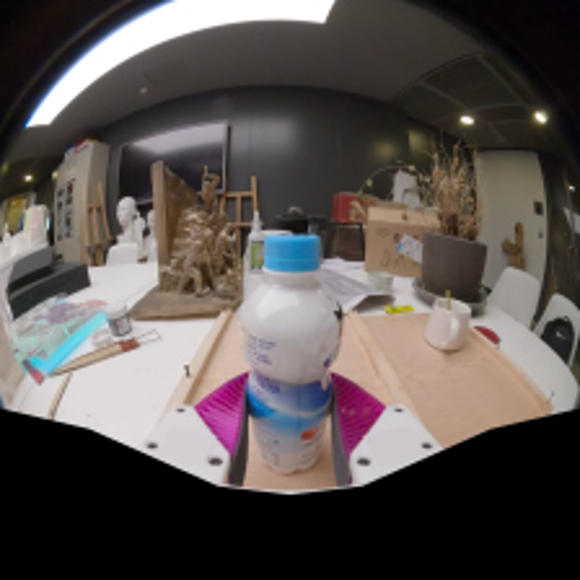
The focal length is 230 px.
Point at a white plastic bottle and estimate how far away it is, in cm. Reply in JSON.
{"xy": [291, 350], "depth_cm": 9.8}
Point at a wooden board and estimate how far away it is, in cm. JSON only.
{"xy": [441, 376], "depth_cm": 27.8}
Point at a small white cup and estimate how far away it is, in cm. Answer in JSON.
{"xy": [449, 327], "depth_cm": 32.6}
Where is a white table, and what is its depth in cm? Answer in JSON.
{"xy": [117, 389], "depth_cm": 23.0}
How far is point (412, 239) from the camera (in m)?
0.780
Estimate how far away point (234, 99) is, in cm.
193.1
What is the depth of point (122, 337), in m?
0.370
